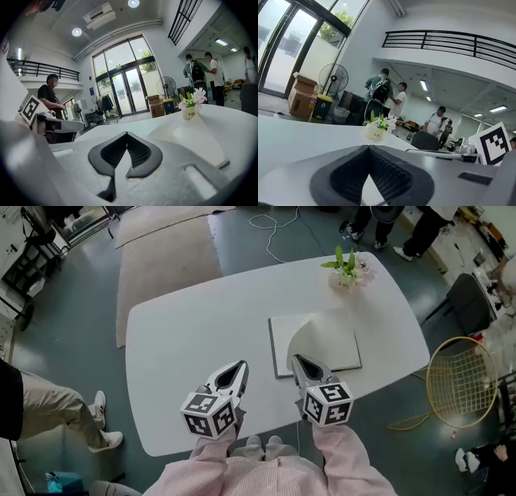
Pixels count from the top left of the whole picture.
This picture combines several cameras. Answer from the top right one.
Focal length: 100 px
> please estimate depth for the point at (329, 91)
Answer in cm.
239.1 centimetres from the camera.
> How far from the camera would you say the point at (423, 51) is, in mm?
Depth: 2663 millimetres.
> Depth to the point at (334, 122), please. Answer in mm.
Around 2125 millimetres.
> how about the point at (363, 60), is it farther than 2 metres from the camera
yes
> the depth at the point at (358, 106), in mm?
2748 millimetres or so.
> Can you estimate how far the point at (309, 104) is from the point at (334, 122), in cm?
My estimate is 68.9 centimetres.
